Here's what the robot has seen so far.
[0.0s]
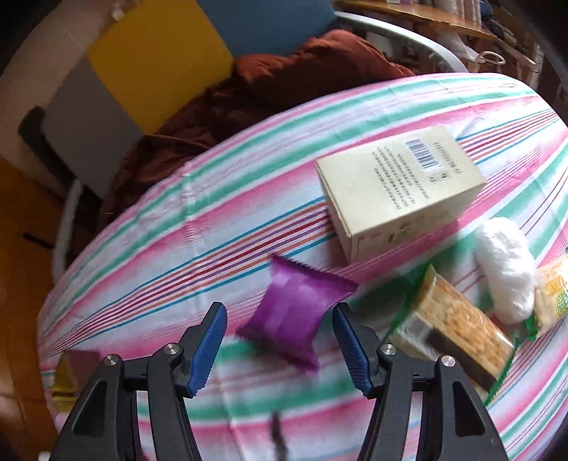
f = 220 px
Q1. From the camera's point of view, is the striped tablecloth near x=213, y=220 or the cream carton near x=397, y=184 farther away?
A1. striped tablecloth

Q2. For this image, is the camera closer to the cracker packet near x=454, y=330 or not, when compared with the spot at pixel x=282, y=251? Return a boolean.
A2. True

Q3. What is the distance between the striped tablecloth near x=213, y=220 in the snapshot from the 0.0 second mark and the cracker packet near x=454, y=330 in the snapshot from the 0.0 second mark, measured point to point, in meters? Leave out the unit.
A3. 0.201

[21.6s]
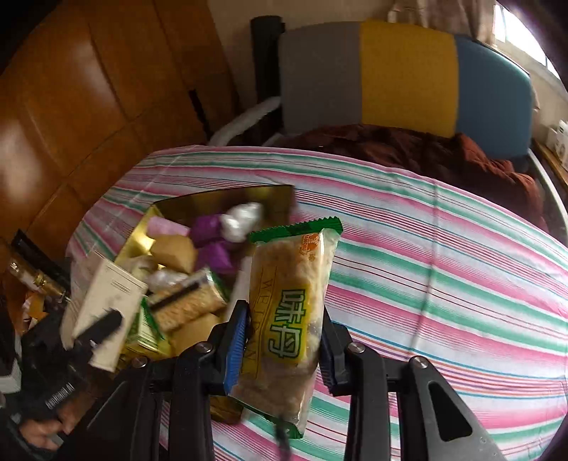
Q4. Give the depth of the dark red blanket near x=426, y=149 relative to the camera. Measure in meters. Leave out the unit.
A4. 0.520

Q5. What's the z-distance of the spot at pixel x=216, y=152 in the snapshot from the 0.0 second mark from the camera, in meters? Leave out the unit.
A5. 0.223

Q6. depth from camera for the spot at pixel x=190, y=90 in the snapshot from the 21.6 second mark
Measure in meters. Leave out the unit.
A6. 0.888

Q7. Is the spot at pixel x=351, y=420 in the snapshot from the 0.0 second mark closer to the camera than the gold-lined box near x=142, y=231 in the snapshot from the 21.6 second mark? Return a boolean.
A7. True

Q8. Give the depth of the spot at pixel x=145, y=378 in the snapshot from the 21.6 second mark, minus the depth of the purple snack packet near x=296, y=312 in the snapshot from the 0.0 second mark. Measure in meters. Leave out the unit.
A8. -0.059

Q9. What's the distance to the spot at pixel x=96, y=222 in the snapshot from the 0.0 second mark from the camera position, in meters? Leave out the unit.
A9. 0.731

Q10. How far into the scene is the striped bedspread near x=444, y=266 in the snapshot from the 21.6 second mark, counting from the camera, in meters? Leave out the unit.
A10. 0.218

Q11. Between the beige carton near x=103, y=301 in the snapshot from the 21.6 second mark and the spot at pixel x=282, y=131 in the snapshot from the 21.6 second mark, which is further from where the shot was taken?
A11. spot at pixel x=282, y=131 in the snapshot from the 21.6 second mark

